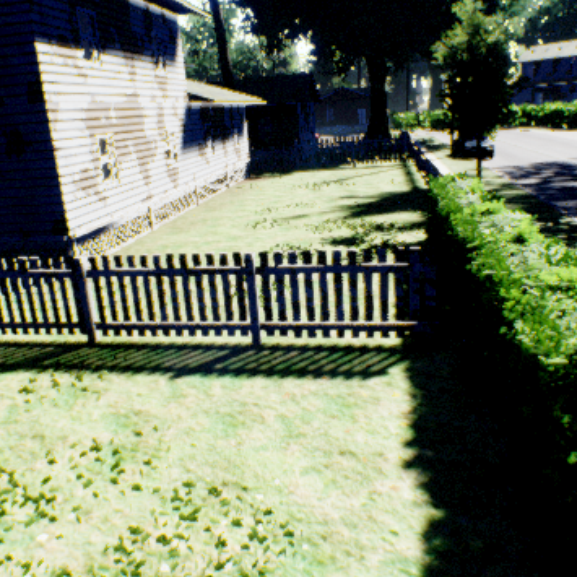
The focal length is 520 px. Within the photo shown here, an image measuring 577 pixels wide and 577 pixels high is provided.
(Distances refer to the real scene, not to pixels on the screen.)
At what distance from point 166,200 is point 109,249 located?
413 cm

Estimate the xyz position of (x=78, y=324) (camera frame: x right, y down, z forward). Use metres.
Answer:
(-3.91, 0.62, 9.66)

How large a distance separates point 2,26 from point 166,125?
26.1 ft

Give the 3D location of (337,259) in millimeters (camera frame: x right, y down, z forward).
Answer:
(781, -513, 8482)

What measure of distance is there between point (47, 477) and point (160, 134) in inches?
606

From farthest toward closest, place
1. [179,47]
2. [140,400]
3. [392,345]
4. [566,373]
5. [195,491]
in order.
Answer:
[179,47] > [392,345] > [140,400] > [195,491] > [566,373]

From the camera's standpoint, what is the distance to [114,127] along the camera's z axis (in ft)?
51.5

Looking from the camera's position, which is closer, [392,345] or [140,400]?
[140,400]

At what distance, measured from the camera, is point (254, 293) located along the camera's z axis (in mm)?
8800

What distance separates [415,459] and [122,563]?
3181mm

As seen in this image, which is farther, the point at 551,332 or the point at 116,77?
the point at 116,77

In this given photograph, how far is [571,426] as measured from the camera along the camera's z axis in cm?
398

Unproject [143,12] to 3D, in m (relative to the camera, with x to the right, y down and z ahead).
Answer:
(-5.17, -9.88, 17.58)

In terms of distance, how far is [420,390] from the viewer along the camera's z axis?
24.2 ft

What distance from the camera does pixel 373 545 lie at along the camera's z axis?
4.96m

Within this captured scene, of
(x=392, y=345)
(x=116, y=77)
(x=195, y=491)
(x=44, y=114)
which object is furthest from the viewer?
(x=116, y=77)

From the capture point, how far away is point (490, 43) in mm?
21028

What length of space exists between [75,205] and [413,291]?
31.7 feet

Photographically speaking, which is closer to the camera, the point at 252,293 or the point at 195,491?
the point at 195,491

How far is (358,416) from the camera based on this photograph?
6.88 m

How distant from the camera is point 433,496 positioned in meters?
5.49

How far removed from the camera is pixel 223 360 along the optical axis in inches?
340

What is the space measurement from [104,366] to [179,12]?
16.8 metres
